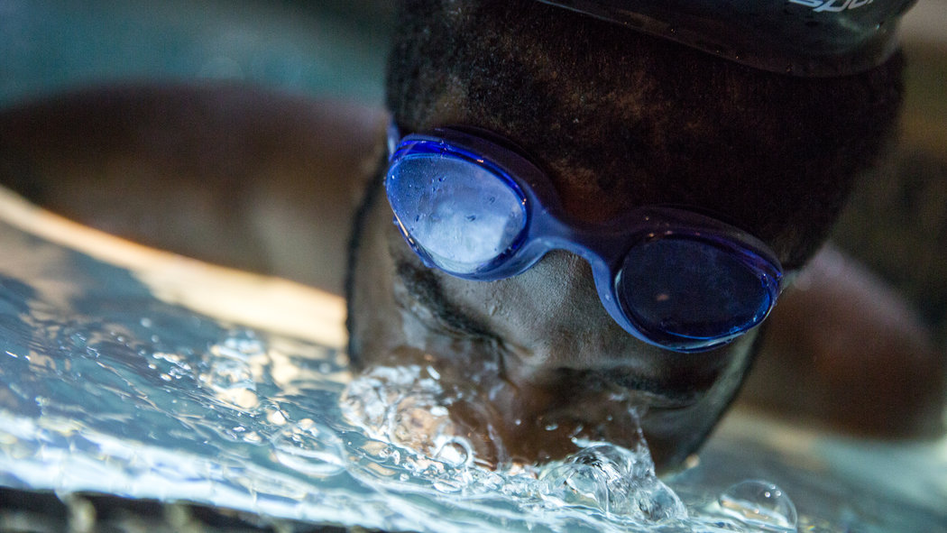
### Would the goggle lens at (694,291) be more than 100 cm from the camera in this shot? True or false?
false

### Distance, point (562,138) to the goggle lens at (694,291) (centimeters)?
7.6 cm

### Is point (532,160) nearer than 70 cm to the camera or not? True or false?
true

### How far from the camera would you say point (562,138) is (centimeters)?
42.6 cm

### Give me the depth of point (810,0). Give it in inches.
16.0 in

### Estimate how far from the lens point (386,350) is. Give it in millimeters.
531 mm

